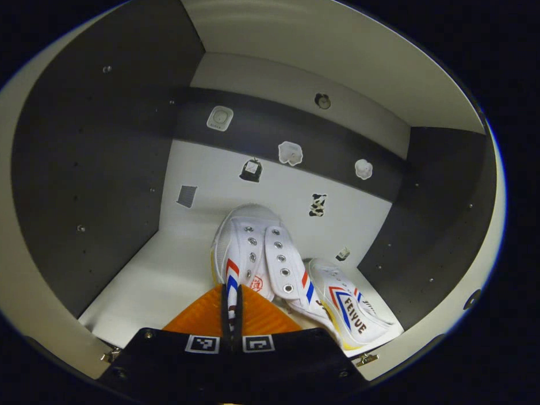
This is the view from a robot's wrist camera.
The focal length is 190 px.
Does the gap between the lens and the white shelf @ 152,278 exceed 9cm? Yes
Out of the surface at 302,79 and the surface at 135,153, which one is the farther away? The surface at 302,79
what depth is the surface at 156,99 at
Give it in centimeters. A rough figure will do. 16cm
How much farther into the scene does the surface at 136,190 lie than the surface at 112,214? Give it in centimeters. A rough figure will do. 5cm
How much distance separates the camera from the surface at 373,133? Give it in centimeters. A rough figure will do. 30cm
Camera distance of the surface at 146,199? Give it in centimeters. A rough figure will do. 22cm
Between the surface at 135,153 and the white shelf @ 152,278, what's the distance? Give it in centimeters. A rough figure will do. 18cm
